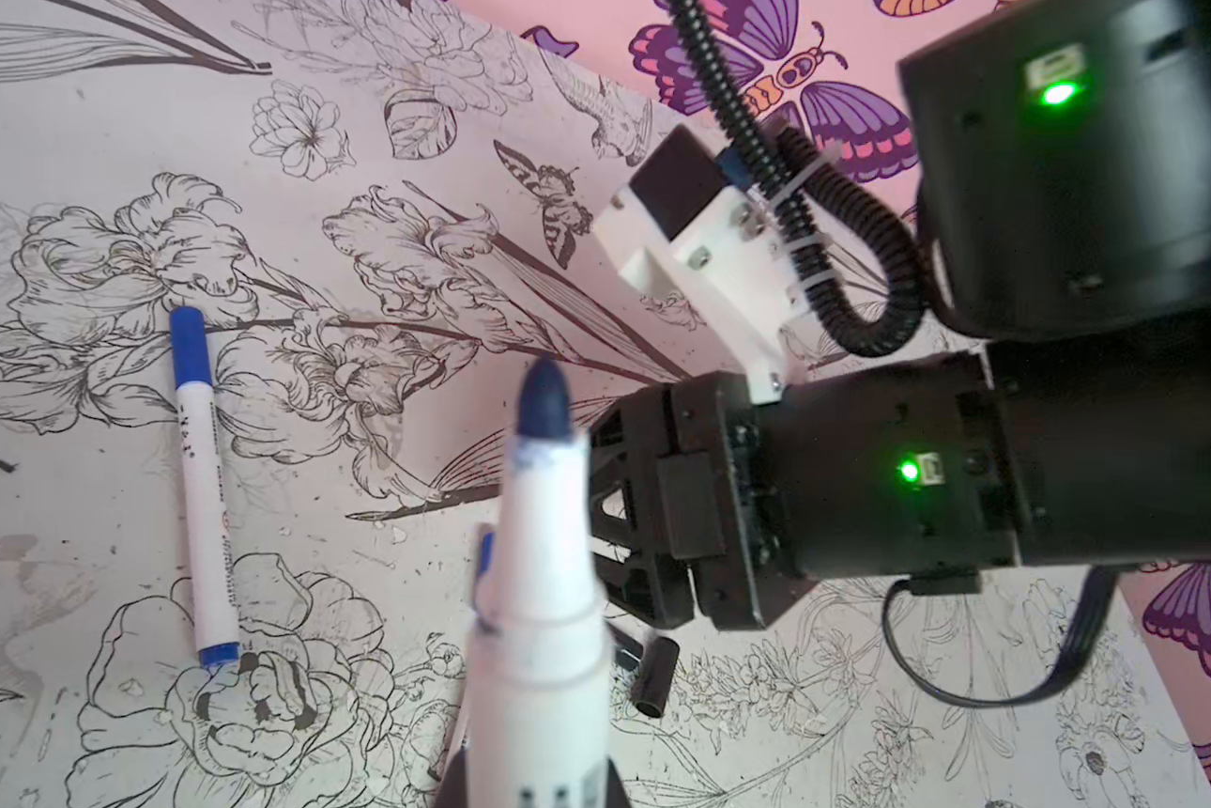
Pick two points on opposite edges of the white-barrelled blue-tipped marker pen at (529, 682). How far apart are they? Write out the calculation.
Actual size ~ 1.3 cm
Opposite edges: (467, 681), (609, 685)
Apparent size = sqrt((609 - 467)**2 + (685 - 681)**2) = 142 px
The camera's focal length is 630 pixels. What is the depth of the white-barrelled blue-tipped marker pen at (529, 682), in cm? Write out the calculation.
Distance from the camera = focal length * actual size / apparent size = 630 * 1.3 / 142 = 5.8 cm
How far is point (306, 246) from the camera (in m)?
0.322
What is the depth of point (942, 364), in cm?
16.6
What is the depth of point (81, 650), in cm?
21.5
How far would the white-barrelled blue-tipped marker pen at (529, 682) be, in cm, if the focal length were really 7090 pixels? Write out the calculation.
Distance from the camera = focal length * actual size / apparent size = 7090 * 1.3 / 142 = 64.9 cm
